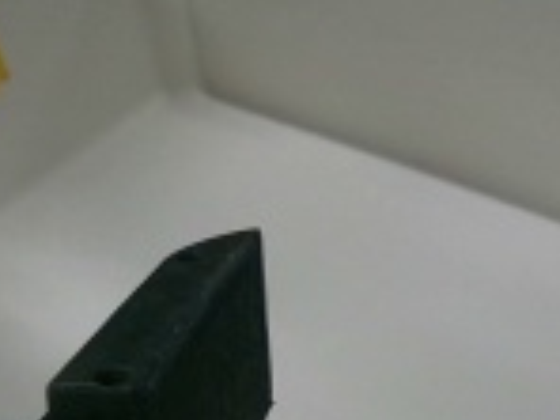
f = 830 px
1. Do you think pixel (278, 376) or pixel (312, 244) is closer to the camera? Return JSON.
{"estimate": "pixel (278, 376)"}
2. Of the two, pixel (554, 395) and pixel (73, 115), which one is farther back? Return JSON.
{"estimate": "pixel (73, 115)"}
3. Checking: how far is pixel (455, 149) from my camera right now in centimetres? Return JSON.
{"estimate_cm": 27.4}
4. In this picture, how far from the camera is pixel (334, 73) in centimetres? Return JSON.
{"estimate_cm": 29.4}
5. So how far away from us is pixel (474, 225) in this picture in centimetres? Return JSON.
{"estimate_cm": 26.5}
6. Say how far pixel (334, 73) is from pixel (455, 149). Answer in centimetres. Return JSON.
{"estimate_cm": 5.2}
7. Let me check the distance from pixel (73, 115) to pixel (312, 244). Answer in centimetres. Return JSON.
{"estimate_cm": 10.7}
